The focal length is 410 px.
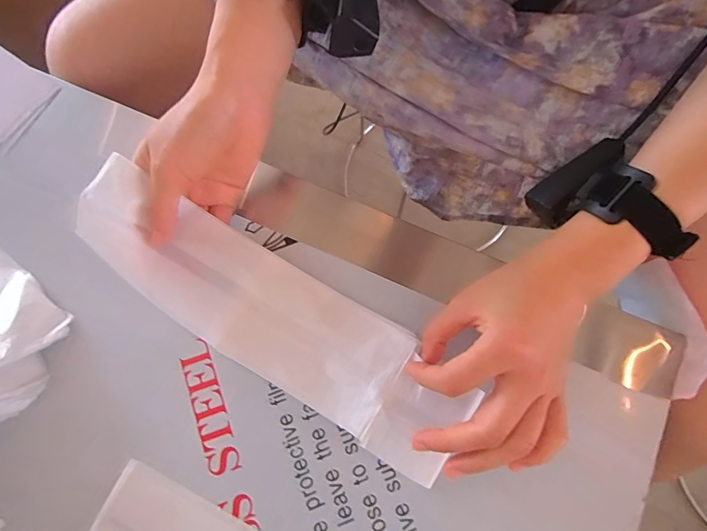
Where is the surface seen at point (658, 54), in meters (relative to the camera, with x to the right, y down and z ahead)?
(0.219, -0.151, 0.295)

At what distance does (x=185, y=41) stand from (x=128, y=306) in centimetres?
28.7

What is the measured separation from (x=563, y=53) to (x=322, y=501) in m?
0.377

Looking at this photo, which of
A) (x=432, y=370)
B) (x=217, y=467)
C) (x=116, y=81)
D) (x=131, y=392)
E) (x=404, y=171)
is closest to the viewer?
(x=432, y=370)

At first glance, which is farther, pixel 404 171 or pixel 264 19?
pixel 404 171

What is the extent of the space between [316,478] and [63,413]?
0.192m

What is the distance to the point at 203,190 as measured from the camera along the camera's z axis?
29.8 cm

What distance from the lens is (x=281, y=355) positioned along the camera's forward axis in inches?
11.54

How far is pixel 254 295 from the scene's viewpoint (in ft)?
0.979

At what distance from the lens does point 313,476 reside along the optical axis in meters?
0.280

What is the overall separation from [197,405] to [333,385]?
10.1 cm

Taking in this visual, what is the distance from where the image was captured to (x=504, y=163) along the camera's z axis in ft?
1.109

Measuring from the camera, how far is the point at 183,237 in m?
0.291

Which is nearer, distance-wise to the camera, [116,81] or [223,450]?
[223,450]

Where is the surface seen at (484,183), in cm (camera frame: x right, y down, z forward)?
(16.1, -10.0, 50.2)

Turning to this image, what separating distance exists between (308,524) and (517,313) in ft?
0.643

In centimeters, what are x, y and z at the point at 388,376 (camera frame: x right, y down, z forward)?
(2.5, 7.7, 28.3)

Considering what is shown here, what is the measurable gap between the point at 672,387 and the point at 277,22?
37.1 centimetres

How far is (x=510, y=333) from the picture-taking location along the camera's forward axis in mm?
229

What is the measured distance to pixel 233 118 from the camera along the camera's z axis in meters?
0.261

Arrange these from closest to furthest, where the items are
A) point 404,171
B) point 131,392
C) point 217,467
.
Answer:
point 217,467, point 131,392, point 404,171

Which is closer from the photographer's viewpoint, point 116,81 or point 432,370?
point 432,370

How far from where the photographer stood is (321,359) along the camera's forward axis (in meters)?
0.294
